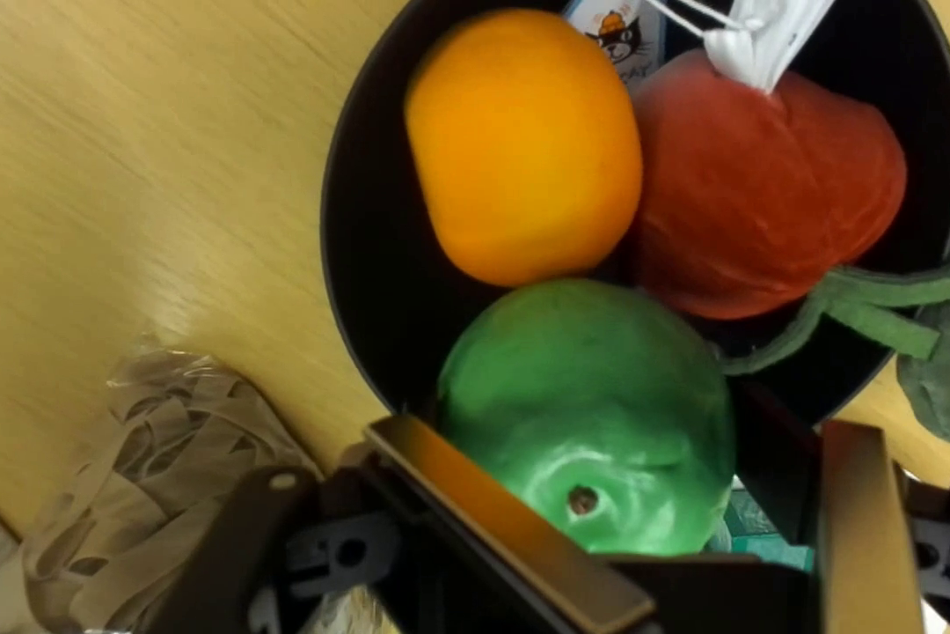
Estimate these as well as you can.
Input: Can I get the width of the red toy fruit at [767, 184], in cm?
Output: 6.5 centimeters
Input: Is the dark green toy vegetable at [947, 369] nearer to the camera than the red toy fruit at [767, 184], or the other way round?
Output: the red toy fruit
